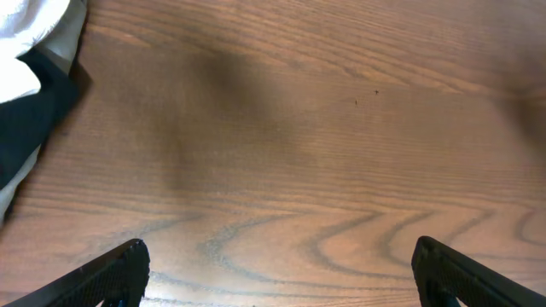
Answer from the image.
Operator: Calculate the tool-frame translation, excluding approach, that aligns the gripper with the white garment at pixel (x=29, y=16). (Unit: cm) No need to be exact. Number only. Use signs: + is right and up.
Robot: (-19, 7)
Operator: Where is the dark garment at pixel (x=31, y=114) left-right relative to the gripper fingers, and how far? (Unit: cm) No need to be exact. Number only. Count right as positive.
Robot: -19
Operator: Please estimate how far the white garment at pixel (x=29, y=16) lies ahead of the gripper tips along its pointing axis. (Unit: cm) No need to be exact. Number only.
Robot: 16
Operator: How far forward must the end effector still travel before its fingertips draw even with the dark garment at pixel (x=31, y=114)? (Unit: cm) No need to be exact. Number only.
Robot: 13
